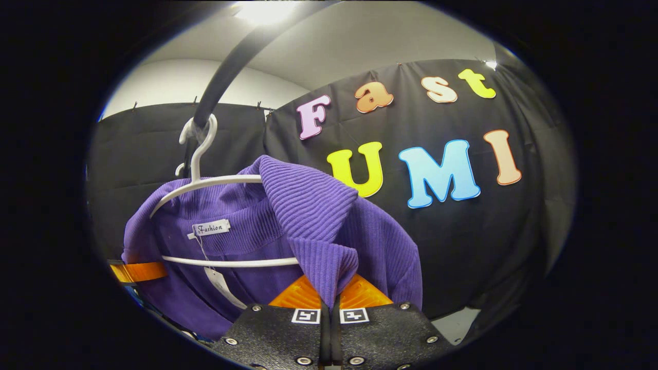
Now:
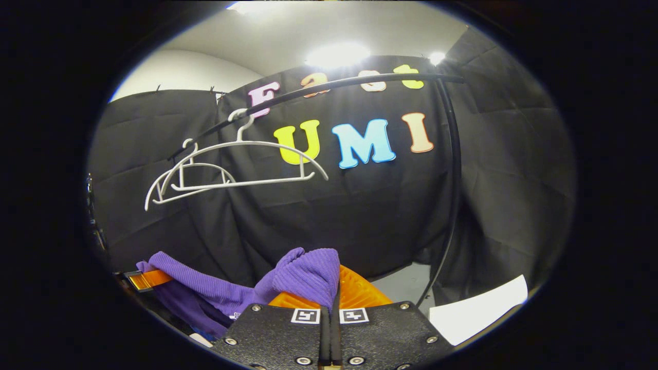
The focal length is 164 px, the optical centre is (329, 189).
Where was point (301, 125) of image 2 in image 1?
[359, 149]
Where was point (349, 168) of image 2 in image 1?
[421, 208]
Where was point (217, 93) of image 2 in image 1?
[265, 110]
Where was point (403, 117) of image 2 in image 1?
[485, 136]
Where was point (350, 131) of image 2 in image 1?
[423, 157]
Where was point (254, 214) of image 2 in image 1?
hidden
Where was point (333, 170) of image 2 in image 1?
[399, 210]
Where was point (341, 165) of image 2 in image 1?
[410, 204]
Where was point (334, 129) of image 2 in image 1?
[402, 155]
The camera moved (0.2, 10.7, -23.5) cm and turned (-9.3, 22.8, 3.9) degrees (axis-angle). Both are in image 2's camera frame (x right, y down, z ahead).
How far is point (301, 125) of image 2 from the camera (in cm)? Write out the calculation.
In image 1: (359, 149)
Lens distortion: too large to triangulate
Depth ≈ 105.8 cm
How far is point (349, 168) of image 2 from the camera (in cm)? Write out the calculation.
In image 1: (421, 208)
Lens distortion: too large to triangulate
Depth ≈ 104.2 cm
